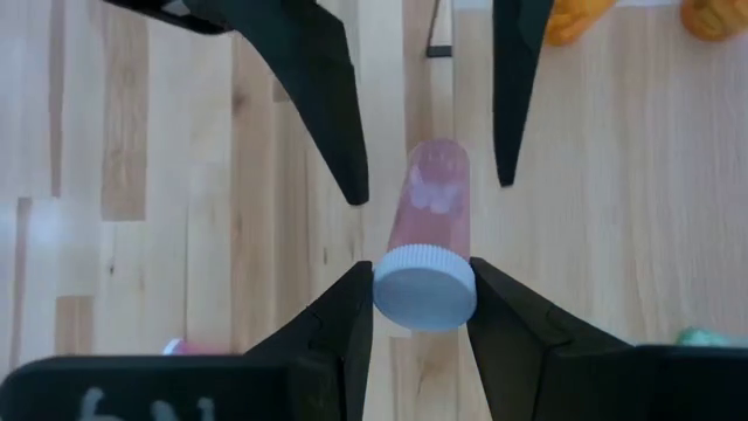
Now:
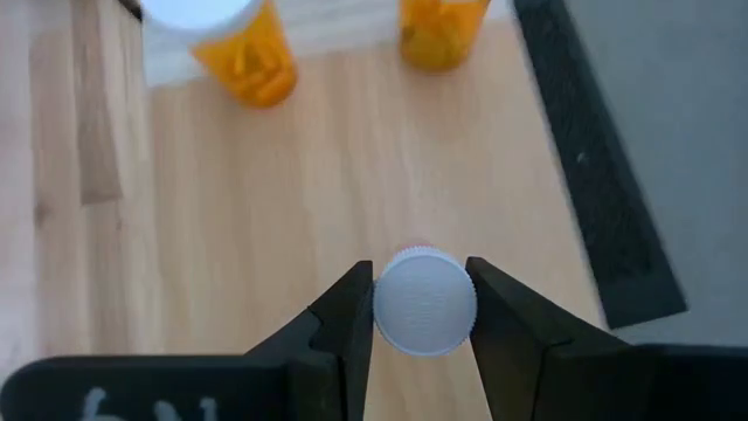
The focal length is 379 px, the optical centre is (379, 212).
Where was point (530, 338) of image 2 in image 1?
on the gripper
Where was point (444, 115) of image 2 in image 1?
[708, 78]
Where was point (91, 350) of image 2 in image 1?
[277, 226]
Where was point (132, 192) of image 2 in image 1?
hidden
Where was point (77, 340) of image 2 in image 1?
[266, 217]
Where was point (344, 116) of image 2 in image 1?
[622, 65]
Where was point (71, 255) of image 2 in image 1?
[263, 143]
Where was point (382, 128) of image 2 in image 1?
[653, 80]
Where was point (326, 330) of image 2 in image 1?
on the gripper
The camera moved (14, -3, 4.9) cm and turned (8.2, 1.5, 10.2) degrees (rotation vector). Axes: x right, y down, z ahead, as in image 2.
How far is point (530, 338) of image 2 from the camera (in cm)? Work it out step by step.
Same point in image 1: it moves with the camera, so can't triangulate
Depth by eye ≈ 6.7 cm
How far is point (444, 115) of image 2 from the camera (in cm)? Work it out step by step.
Same point in image 1: (708, 78)
Lens distortion: small
Without the rotation = (708, 78) rotated by (-8.2, -1.5, -10.2) degrees = (654, 88)
Parallax in x = 654 - 444 = 210 px
Pixels from centre = 654 - 379 = 275 px
Depth = (focal length · move right - pixels from centre · move ahead) / parallax = (379 · 14 - 275 · 4.9) / 210 = (5306 - 1347.5) / 210 = 3958.5 / 210 = 18.9 cm
